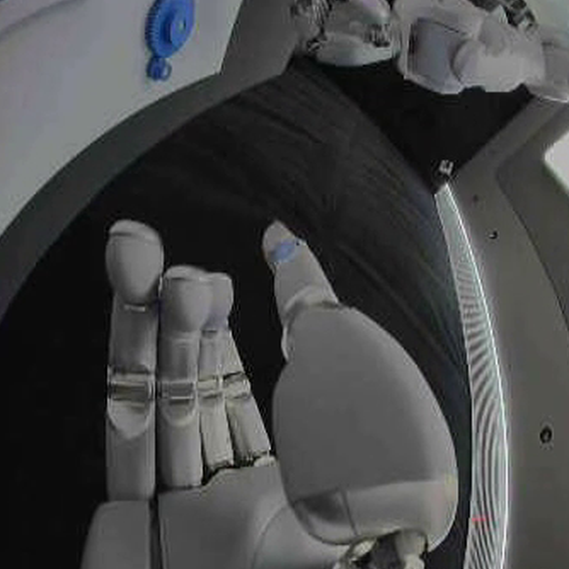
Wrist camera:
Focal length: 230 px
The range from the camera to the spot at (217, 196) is 84.6 cm.
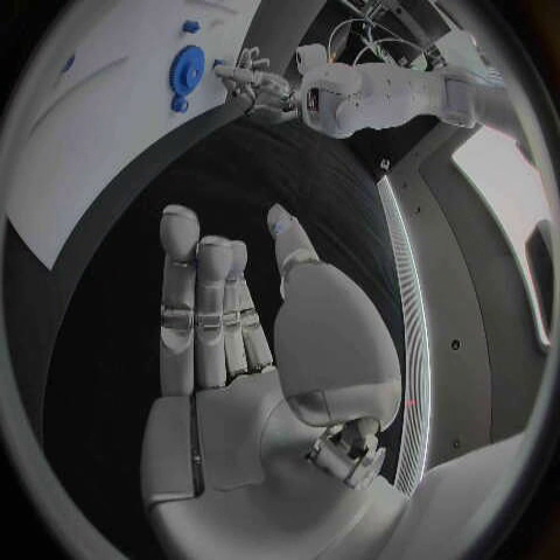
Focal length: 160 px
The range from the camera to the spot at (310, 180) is 118.9 cm.
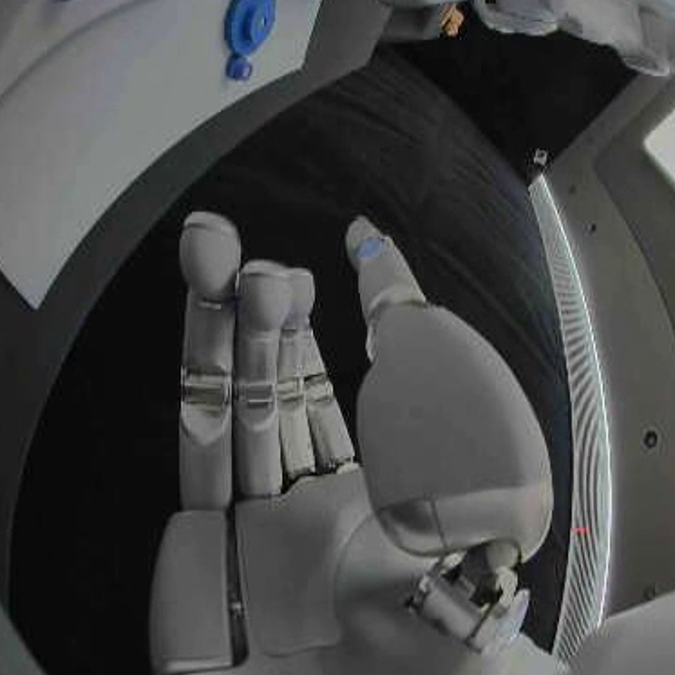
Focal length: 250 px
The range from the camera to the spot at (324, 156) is 92.1 cm.
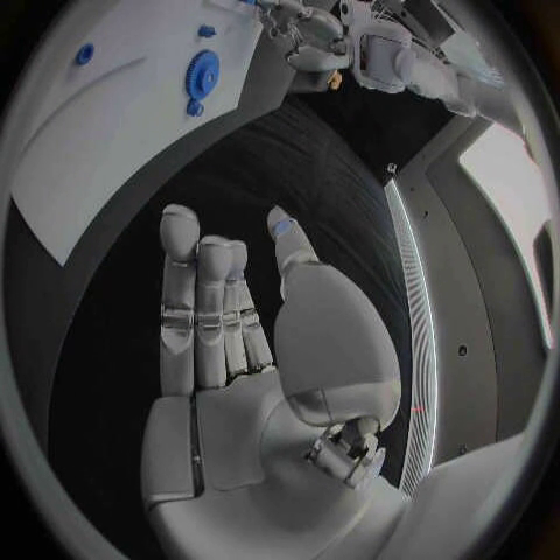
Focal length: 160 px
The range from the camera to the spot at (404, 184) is 178.0 cm.
